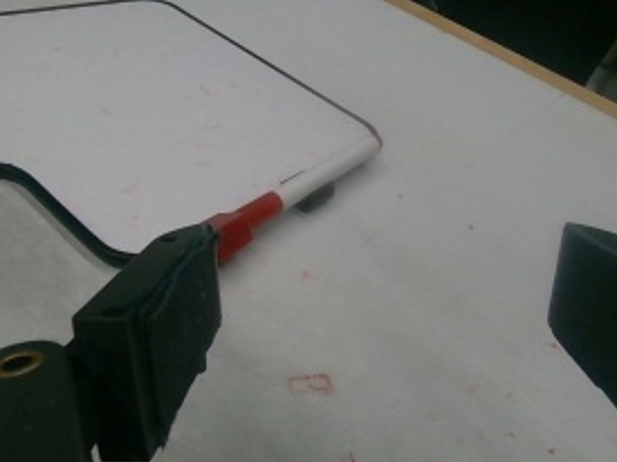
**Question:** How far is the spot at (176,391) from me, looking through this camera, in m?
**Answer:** 0.077 m.

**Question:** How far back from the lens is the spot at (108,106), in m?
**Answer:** 0.240 m.

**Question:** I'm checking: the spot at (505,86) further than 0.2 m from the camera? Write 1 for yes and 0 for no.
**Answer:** 1

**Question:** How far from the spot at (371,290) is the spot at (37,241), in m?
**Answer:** 0.121 m.

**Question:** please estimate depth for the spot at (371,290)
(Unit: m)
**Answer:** 0.189 m.

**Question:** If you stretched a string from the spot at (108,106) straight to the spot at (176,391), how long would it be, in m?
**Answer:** 0.197 m.

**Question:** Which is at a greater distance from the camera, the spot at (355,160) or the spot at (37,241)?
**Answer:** The spot at (355,160).

